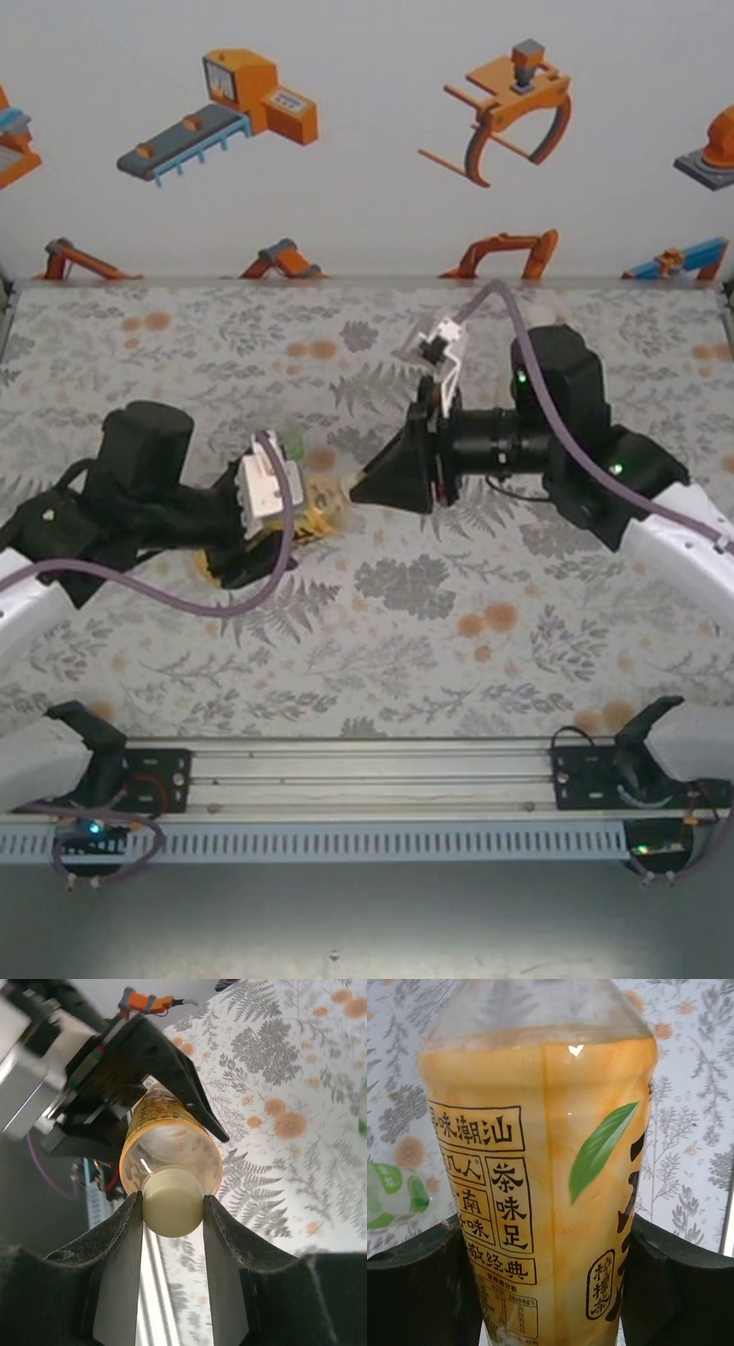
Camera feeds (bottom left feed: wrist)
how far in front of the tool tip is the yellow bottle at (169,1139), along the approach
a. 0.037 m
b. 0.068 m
a
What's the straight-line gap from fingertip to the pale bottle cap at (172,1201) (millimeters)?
13 mm
